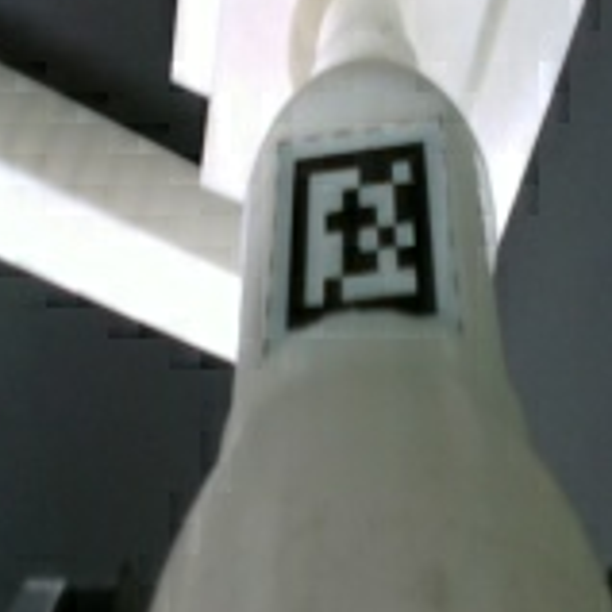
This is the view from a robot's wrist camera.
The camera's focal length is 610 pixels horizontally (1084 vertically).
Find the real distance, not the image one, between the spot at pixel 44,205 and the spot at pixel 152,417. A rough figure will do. 8 centimetres
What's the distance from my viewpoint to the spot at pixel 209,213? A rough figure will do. 21 centimetres
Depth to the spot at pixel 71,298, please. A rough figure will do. 24 centimetres
